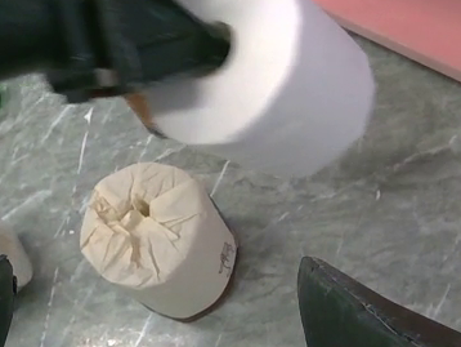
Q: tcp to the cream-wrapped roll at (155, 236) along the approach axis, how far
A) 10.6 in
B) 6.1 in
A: B
